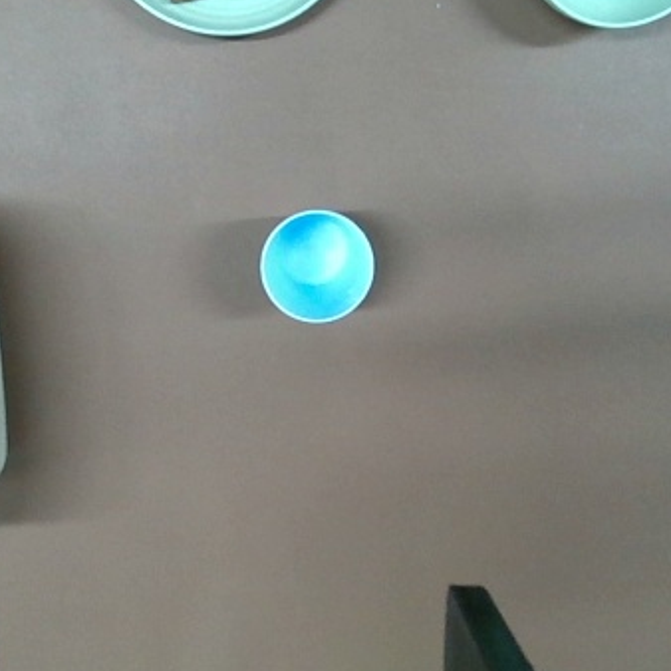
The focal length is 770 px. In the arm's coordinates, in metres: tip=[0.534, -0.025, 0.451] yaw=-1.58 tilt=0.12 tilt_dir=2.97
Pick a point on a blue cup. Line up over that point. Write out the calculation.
Blue cup: pixel (316, 257)
Where the gripper would land: (267, 293)
Offset right in the image ≈ 0.039 m
Offset up in the image ≈ 0.030 m
Image right, in the arm's axes = (cos(yaw), sin(yaw)) = (cos(-1.58), sin(-1.58)) = (-0.009, -1.000)
Image up, in the arm's axes = (-sin(yaw), cos(yaw)) = (1.000, -0.009)
Move = offset right × image right + offset up × image up = 0.039 × (-0.009, -1.000) + 0.030 × (1.000, -0.009) = (0.030, -0.039) m
New position = tip + move = (0.534, -0.025) + (0.030, -0.039) = (0.564, -0.064) m
Distance to move = √(0.030² + (-0.039)²) = 0.049 m
Lined up to begin with (within 0.02 m)? 0.049 ≥ 0.02, so no
